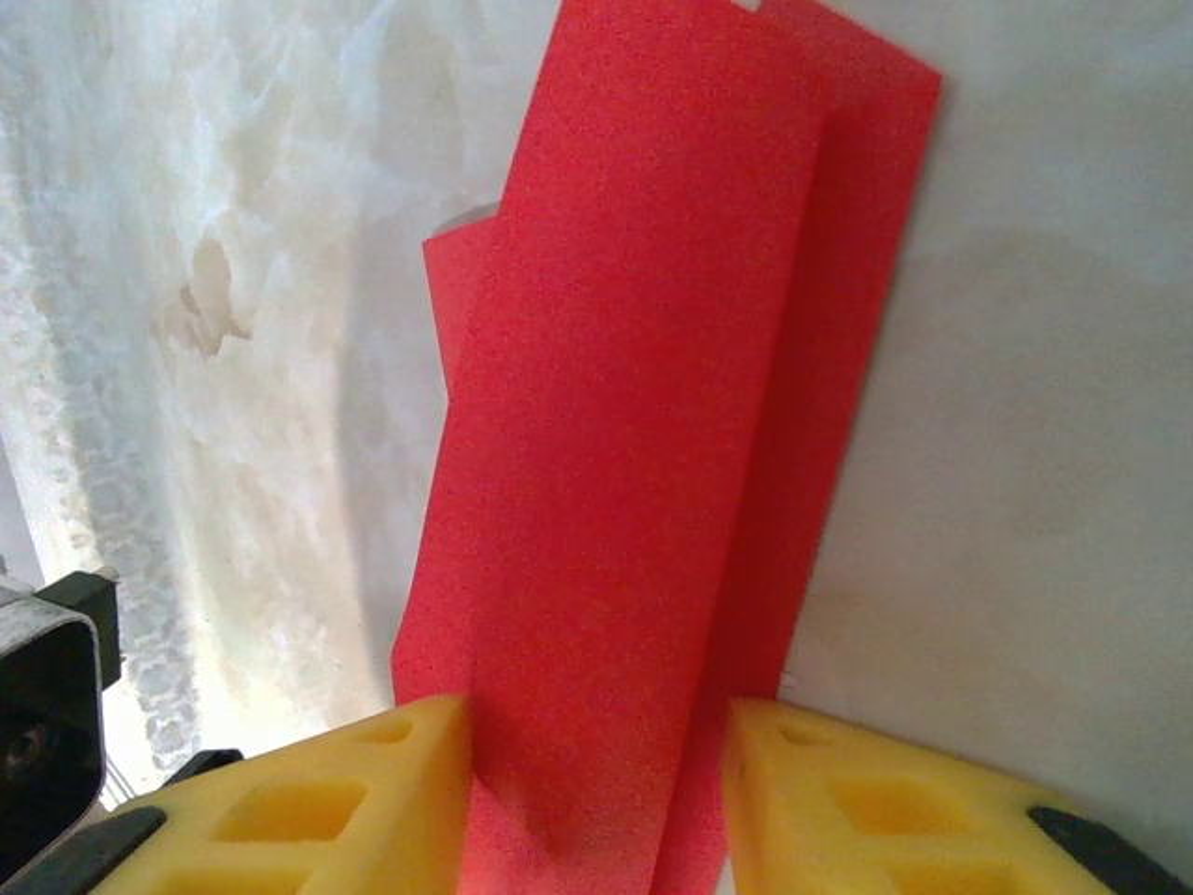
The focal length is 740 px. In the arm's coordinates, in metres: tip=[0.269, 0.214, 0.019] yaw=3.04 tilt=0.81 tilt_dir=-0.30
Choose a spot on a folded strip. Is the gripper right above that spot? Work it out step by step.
Folded strip: at (634, 467)
Going straight down, the gripper lands at: (601, 732)
Gap right in the image ≈ 0.001 m
Gap up in the image ≈ 0.035 m
Image right, in the arm's axes = (cos(yaw), sin(yaw)) = (cos(3.04), sin(3.04)) = (-0.995, 0.101)
Image up, in the arm's axes = (-sin(yaw), cos(yaw)) = (-0.101, -0.995)
Move = gap right × image right + gap up × image up = 0.001 × (-0.995, 0.101) + 0.035 × (-0.101, -0.995) = (-0.005, -0.035) m
New position = tip + move = (0.269, 0.214) + (-0.005, -0.035) = (0.264, 0.179) m
Length of the move = √((-0.005)² + (-0.035)²) = 0.035 m
Lined up (within 0.02 m)? 0.035 ≥ 0.02, so no
